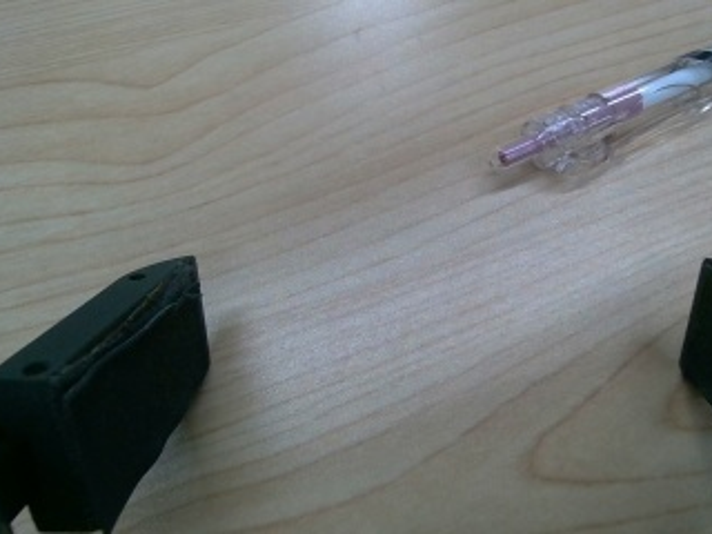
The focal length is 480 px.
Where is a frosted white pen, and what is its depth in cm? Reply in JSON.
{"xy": [568, 139], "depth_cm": 10.7}
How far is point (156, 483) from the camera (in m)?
0.087
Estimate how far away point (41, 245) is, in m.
0.107
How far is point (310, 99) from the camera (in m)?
0.124
